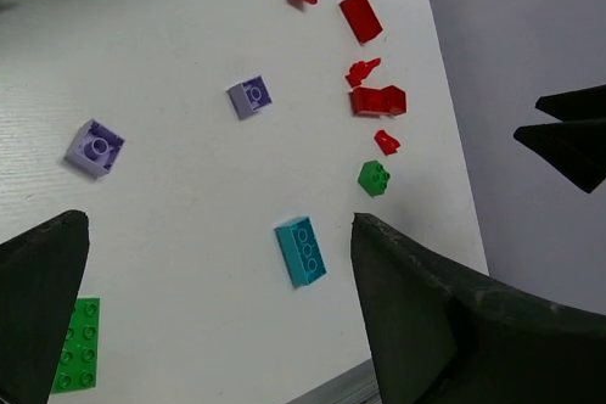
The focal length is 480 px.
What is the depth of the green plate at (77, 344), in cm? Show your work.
Physical size ≈ 6.4 cm
Opposite edges: (73, 391), (78, 298)
Apparent size = √((78 - 73)² + (391 - 298)²) = 93 px
Depth = focal length × physical size / apparent size = 480 × 6.4 / 93 = 33.0 cm
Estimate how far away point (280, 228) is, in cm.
48.9
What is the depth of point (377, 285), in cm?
12.1
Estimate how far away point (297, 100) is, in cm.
55.2
